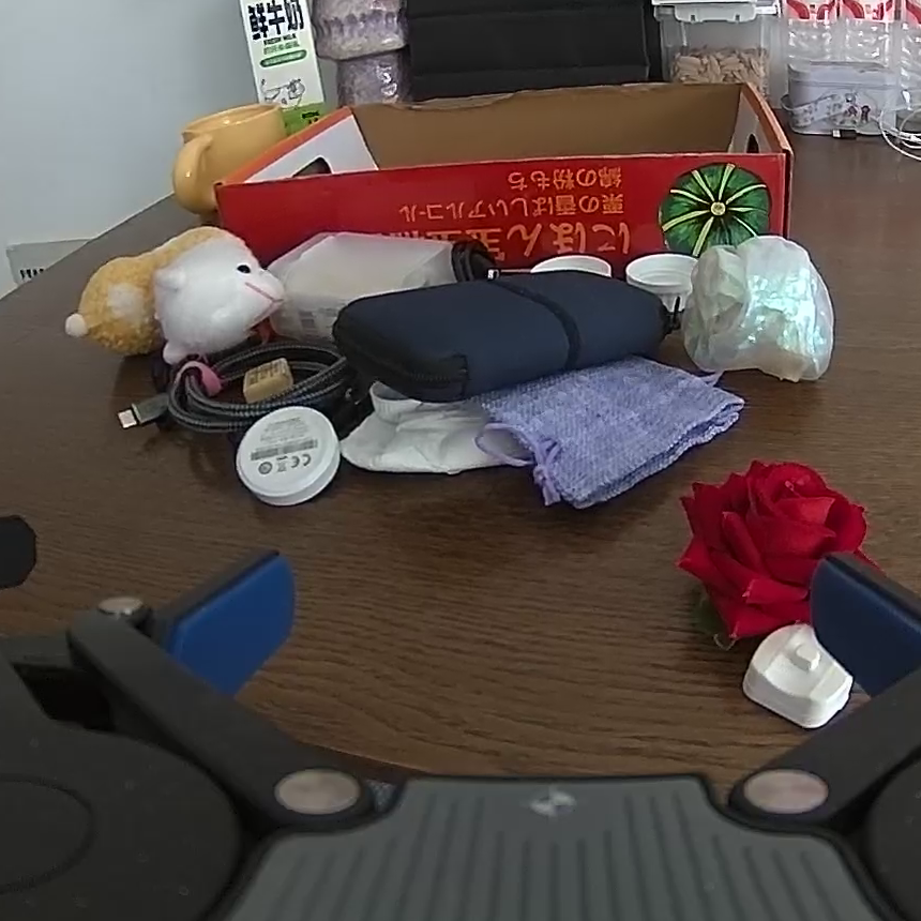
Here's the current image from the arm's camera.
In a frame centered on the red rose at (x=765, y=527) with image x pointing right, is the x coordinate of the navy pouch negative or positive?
negative
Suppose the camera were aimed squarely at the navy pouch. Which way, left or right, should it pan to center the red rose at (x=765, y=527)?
right
